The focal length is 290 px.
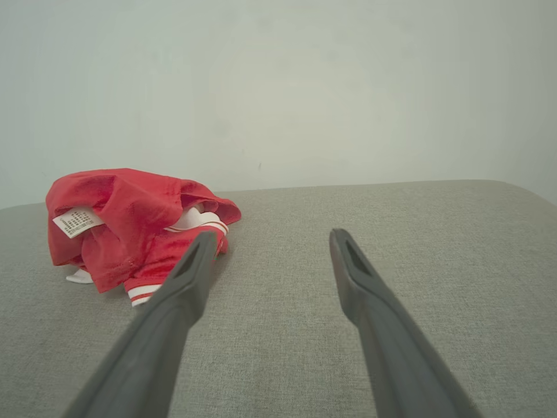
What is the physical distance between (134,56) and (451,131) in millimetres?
675

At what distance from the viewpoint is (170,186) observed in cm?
31.4

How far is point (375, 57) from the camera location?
0.559m

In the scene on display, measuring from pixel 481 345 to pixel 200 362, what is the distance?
0.209m

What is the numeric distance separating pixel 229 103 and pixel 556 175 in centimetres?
71.7

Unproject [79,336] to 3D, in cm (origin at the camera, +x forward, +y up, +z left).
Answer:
(23.8, -11.0, 17.3)

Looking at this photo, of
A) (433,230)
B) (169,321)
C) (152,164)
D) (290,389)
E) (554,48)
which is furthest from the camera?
(152,164)

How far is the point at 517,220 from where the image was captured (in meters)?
0.339

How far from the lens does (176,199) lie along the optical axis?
11.84 inches

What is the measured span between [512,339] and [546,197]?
602 millimetres

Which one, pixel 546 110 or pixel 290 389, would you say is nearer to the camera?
pixel 290 389

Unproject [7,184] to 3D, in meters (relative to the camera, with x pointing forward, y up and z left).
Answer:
(0.782, 0.069, 0.752)

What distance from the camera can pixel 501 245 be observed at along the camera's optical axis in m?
0.295

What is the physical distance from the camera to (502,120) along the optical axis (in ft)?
1.854

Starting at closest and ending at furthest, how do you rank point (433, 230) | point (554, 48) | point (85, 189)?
point (85, 189) < point (433, 230) < point (554, 48)

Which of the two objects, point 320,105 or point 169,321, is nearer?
point 169,321

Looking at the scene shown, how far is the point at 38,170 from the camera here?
753 millimetres

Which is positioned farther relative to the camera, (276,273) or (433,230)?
(433,230)

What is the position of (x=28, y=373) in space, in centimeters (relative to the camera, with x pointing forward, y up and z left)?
(21.3, -13.2, 20.2)

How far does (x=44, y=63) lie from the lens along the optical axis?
0.644 m

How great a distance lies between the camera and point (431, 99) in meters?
0.572

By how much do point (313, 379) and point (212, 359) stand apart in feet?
0.253

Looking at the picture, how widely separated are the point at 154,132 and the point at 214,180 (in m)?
0.172
